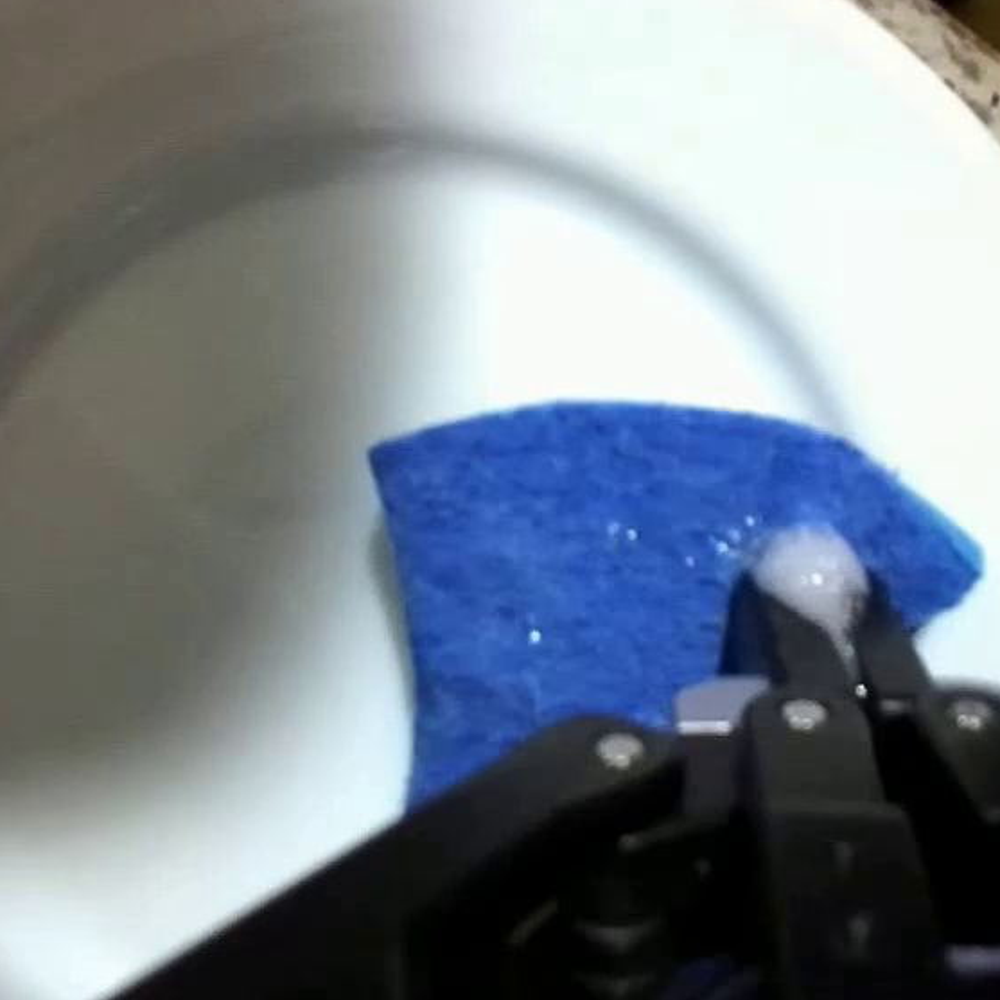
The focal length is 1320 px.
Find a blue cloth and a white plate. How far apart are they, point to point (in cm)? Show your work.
Blue cloth: at (584, 514), depth ≈ 17.4 cm
White plate: at (385, 149), depth ≈ 19.0 cm
Difference in the image plane ≈ 6.0 cm
Depth difference = 19.0 - 17.4 = 1.6 cm
Total distance = √(difference in the image plane² + depth difference²) = √(6.0² + 1.6²) = 6.2 cm
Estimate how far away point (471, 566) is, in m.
0.178
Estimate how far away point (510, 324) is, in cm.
19.6
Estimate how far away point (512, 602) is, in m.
0.176
